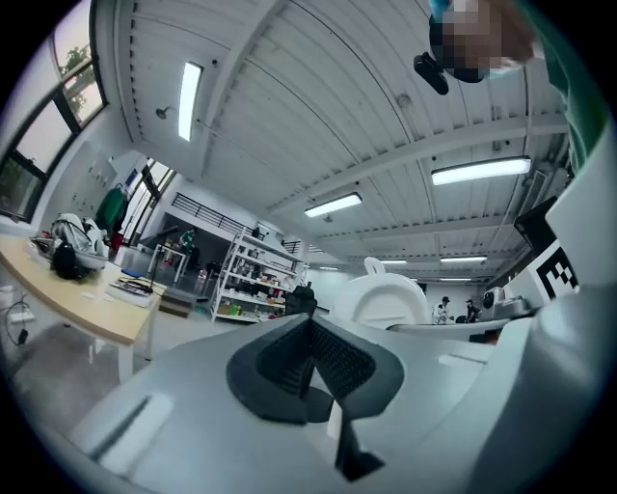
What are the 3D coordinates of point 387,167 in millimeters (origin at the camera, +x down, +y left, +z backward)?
(-984, -994, -1532)

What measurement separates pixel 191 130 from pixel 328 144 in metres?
1.875

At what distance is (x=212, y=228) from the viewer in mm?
4821

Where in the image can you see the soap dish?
(388, 298)

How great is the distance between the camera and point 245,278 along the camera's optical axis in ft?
9.345

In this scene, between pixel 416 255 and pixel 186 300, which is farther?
pixel 416 255

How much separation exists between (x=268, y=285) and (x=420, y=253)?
4.581 metres

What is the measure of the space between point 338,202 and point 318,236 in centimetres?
266.0

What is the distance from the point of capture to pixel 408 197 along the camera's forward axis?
2108 millimetres

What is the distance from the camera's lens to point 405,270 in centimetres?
525.5

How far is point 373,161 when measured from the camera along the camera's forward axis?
1629mm

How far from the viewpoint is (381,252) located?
4751 millimetres

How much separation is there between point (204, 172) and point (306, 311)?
138.42 inches

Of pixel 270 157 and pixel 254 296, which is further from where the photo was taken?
pixel 254 296

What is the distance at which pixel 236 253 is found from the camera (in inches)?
108.01

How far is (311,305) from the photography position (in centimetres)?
216.8

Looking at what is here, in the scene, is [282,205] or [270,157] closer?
[270,157]

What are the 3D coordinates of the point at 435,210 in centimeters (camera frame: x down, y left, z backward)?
(-67.2, -237.1, -213.0)
